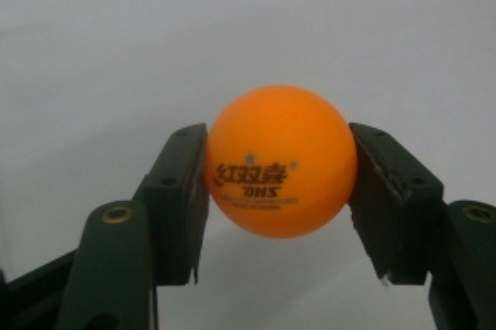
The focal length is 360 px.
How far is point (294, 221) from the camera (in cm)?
7.3
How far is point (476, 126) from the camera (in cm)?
21.3
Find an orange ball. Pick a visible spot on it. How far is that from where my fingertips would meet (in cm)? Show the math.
Where the fingertips would meet: pixel (273, 155), depth ≈ 11.4 cm
Orange ball: pixel (279, 171), depth ≈ 6.8 cm
Forward = object depth - fingertip depth = 6.8 - 11.4 = -4.6 cm
Right of the fingertips ≈ -0.3 cm
Down from the fingertips ≈ 0.0 cm
Total distance = sqrt(forward^2 + right^2 + down^2) = sqrt((-4.6)^2 + (-0.3)^2 + 0.0^2) = 4.6 cm
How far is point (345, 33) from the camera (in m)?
0.235
